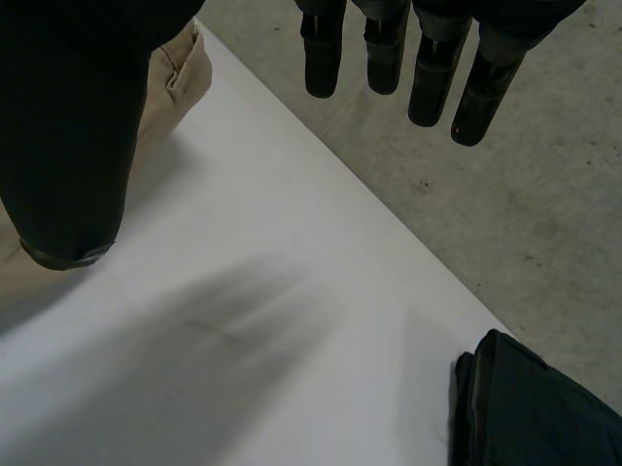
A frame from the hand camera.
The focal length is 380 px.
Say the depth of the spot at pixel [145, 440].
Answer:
7.1 inches.
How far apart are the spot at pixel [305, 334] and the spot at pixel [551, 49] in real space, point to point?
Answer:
21.9 inches.
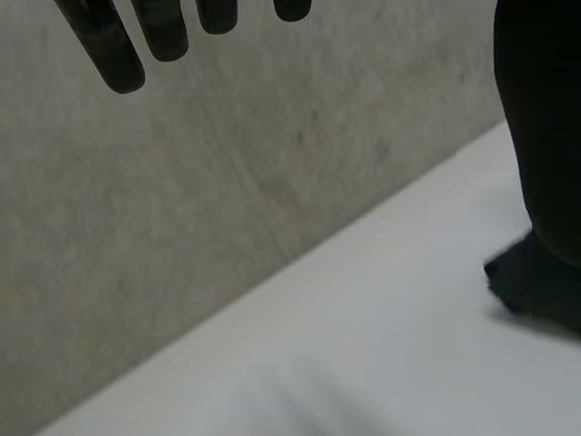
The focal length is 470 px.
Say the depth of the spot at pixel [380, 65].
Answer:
28.0 inches.
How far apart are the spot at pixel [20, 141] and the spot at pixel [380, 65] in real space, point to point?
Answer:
19.9 inches.
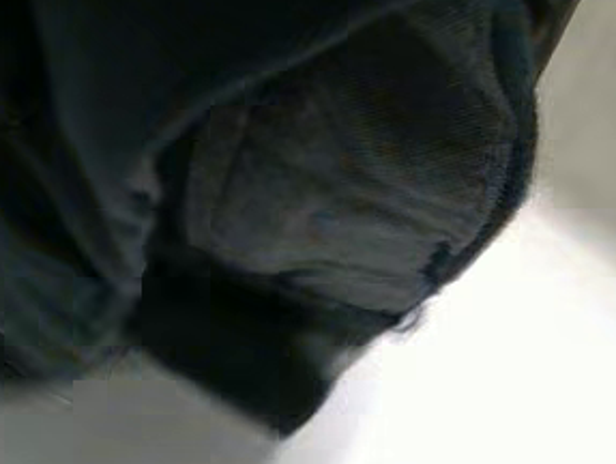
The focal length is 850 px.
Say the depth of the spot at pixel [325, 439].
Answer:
12.9 inches.
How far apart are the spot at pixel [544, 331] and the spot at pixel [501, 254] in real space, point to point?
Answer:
3.4 inches.
